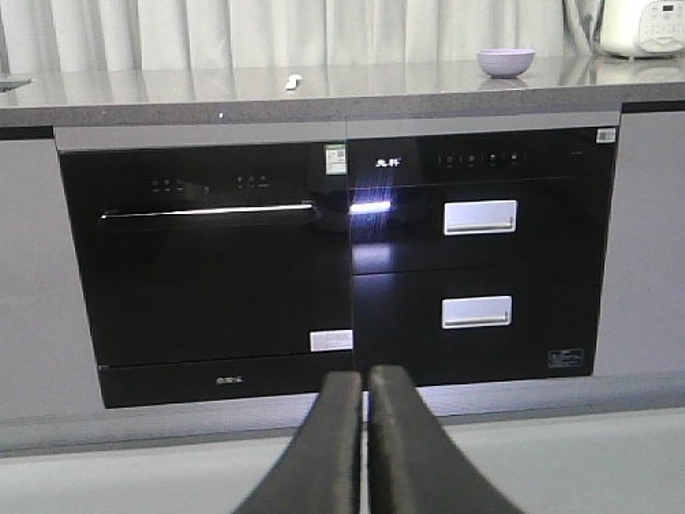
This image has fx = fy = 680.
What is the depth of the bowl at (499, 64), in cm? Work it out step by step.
True size ≈ 11.4 cm
Edges: (479, 64), (531, 64)
Apparent size = 531 - 479 = 52 px
Depth = focal length × true size / apparent size = 680 × 11.4 / 52 = 149.1 cm
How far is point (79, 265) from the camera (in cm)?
147.1
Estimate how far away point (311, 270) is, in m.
1.529
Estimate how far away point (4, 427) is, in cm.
160.7
